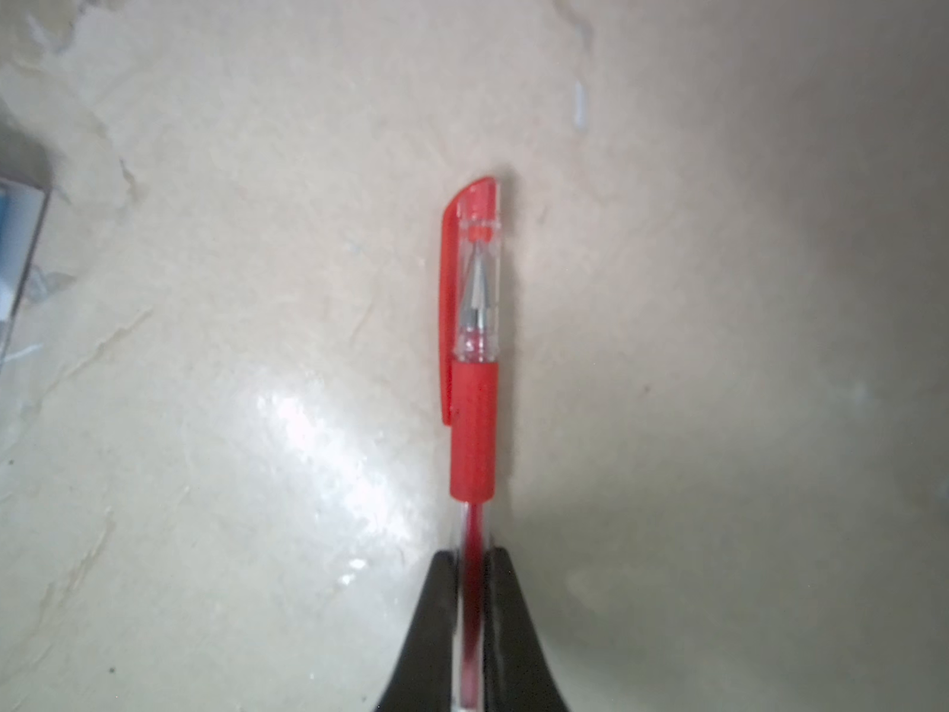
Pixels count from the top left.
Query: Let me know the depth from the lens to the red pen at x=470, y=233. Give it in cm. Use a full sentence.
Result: The distance between the lens and the red pen at x=470, y=233 is 9.0cm.
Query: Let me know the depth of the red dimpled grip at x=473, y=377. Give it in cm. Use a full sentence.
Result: The distance between the lens and the red dimpled grip at x=473, y=377 is 8.8cm.
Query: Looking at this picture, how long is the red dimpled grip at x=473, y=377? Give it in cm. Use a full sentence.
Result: The overall length of the red dimpled grip at x=473, y=377 works out to 2.9cm.
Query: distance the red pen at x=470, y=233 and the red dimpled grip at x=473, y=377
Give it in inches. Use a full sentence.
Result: The actual distance between the red pen at x=470, y=233 and the red dimpled grip at x=473, y=377 is close to 1.2in.
